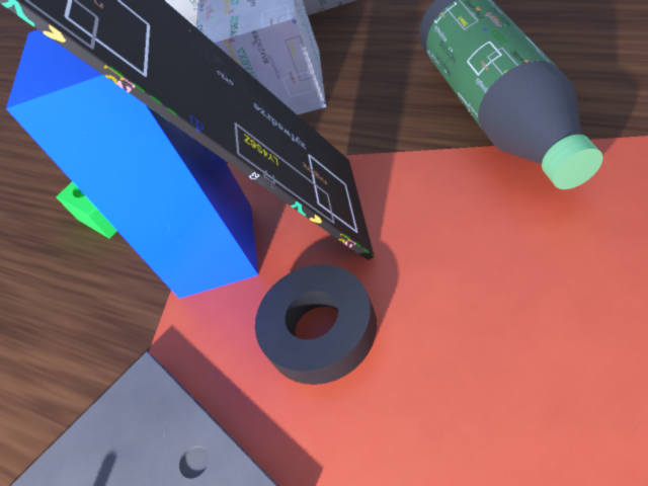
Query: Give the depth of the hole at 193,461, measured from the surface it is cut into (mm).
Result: ~3 mm
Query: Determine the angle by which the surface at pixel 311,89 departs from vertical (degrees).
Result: ~0 degrees
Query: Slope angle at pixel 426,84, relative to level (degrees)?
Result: ~0 degrees
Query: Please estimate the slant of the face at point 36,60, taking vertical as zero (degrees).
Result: ~90 degrees
